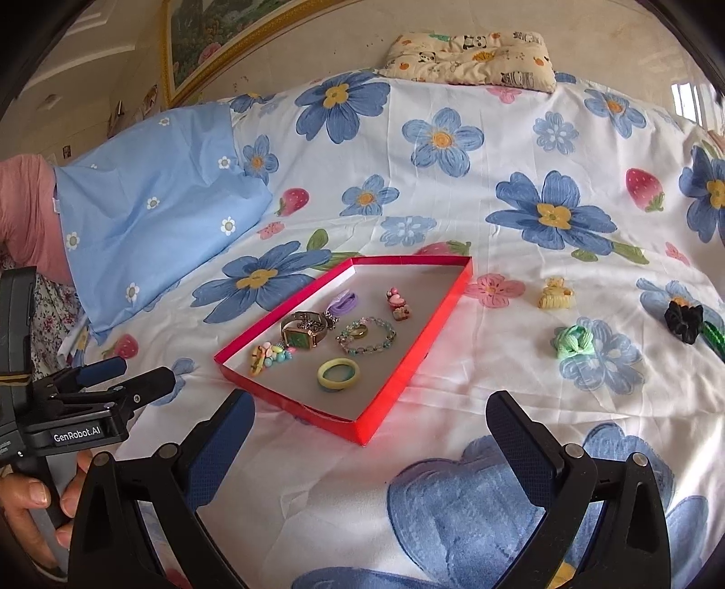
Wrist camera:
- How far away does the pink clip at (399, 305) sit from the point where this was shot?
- About 33.2 cm.
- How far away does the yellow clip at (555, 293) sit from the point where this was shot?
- About 26.2 cm.
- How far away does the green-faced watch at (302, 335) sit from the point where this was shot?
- About 30.0 cm.
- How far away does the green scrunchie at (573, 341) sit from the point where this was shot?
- About 20.4 cm.
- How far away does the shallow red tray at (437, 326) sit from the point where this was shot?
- About 26.8 cm.
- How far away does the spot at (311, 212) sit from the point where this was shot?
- About 69.5 cm.
